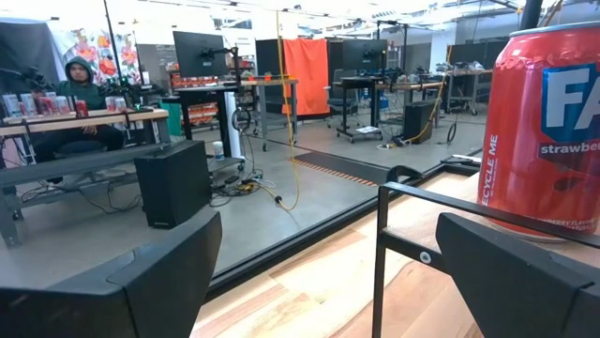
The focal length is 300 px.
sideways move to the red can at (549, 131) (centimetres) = right 12
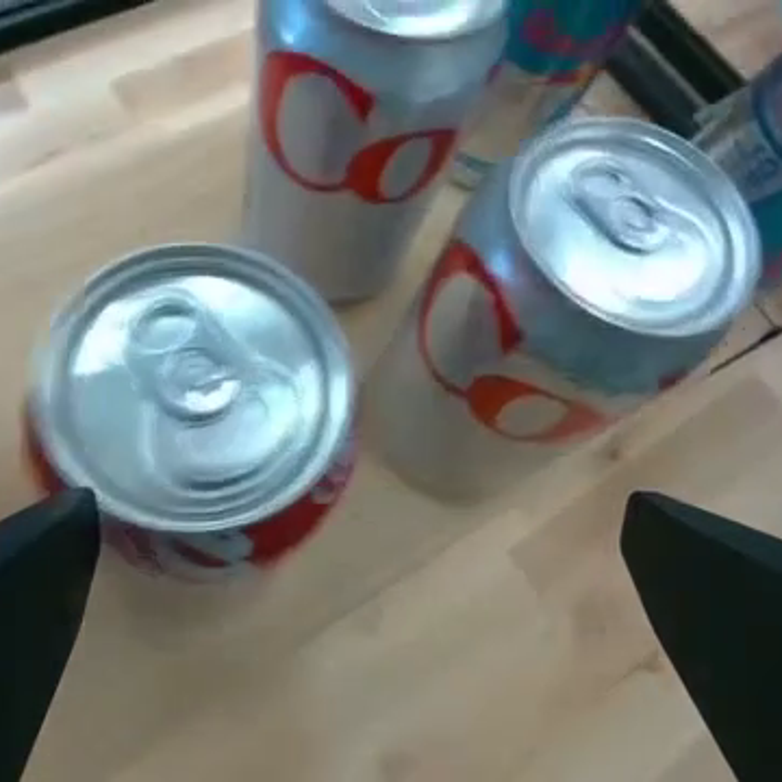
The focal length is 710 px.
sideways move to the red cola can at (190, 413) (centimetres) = left 3
